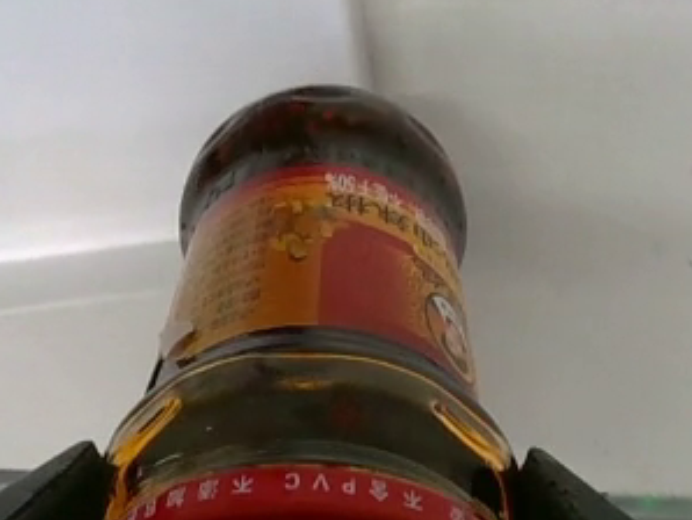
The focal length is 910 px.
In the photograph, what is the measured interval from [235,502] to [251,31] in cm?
20.5

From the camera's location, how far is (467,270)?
31.3cm

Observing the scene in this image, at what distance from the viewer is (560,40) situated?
0.28 m

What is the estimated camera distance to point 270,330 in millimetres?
130

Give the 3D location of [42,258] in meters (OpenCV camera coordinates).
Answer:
(-0.105, 0.000, 0.318)

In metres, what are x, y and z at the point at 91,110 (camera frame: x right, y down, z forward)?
(-0.080, -0.046, 0.294)

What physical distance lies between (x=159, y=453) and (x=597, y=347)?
0.24m

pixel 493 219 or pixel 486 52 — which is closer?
pixel 486 52

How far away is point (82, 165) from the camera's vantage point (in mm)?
302

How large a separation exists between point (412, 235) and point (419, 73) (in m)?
0.13

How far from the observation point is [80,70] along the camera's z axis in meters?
0.29

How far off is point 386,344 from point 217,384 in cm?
2.6

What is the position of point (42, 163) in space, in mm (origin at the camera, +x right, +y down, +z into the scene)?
(-99, -31, 303)

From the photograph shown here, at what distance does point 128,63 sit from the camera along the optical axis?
0.938 feet

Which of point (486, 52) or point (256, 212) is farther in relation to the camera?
point (486, 52)

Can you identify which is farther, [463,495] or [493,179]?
[493,179]

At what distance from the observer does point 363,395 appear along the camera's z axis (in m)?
0.12

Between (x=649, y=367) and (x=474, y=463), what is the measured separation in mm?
228

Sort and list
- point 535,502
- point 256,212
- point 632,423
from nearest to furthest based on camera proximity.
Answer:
1. point 535,502
2. point 256,212
3. point 632,423

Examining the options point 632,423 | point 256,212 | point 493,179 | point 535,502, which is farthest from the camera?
point 632,423

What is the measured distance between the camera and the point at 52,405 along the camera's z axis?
35.3 centimetres

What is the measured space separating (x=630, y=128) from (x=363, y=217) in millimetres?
156

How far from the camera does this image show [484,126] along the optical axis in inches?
11.43
